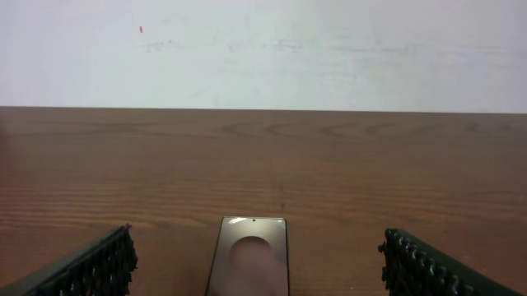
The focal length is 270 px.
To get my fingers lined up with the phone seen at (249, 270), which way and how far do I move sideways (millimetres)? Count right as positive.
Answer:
-15
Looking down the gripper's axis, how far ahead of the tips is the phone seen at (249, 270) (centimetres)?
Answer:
11.7
